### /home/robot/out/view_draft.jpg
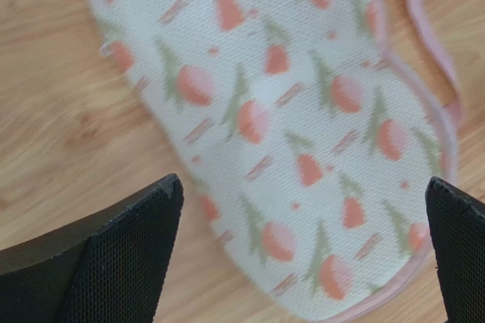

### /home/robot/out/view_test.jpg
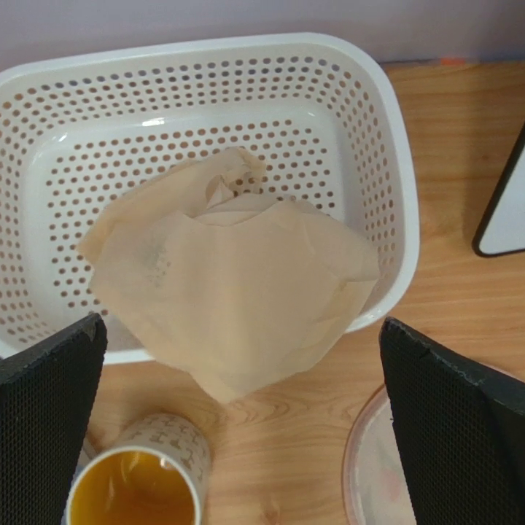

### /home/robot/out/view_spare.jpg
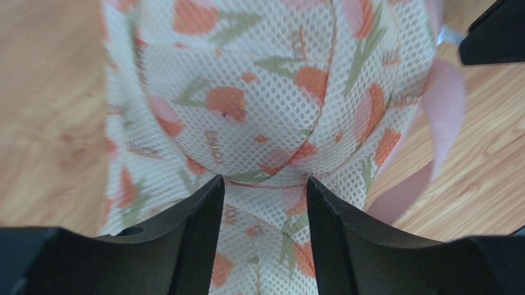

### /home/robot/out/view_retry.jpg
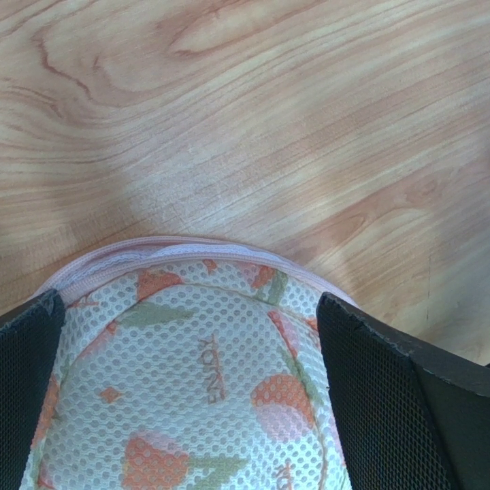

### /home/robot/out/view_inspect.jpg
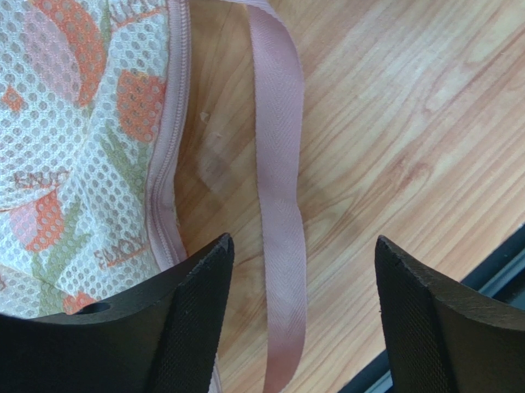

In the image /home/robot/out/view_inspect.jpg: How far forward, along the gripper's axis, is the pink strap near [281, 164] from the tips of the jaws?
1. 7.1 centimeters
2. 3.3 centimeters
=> 2
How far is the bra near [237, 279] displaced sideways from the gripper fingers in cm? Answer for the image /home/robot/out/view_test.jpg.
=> Left: 0.5 centimeters
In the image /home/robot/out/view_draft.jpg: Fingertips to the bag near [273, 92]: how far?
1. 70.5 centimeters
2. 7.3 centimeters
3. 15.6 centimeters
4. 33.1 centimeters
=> 3
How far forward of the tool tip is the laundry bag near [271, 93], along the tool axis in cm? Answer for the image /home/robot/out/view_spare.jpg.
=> 1.7 centimeters
